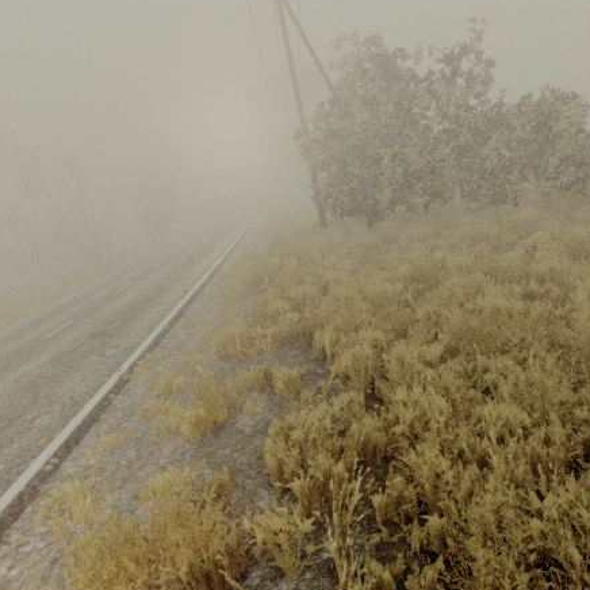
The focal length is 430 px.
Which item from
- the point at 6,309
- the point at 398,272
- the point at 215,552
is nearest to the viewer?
the point at 215,552

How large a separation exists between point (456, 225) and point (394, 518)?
10810 mm

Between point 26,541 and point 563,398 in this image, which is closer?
point 563,398

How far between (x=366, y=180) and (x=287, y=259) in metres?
4.87

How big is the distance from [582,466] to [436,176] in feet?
35.8

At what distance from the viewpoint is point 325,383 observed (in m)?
6.12

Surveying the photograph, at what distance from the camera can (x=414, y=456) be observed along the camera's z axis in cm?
359

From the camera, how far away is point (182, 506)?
346 cm

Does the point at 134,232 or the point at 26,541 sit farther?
the point at 134,232

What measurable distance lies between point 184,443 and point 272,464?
1820mm

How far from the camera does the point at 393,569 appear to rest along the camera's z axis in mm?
3146

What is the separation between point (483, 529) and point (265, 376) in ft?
13.1

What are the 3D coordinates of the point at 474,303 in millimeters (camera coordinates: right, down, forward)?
(2911, 124, 6775)

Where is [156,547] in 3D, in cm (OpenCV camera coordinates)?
(-103, 191, 376)

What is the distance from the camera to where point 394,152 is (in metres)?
14.5

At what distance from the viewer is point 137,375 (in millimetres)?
8417

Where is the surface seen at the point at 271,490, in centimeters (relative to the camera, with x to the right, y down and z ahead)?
(-19, 178, 434)

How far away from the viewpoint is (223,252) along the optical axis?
2155 centimetres

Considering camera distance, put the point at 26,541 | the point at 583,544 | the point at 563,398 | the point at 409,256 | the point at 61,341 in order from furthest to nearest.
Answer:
the point at 61,341 > the point at 409,256 > the point at 26,541 > the point at 563,398 > the point at 583,544

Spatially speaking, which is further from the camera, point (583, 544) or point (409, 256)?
point (409, 256)

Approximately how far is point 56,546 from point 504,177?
12.8 meters
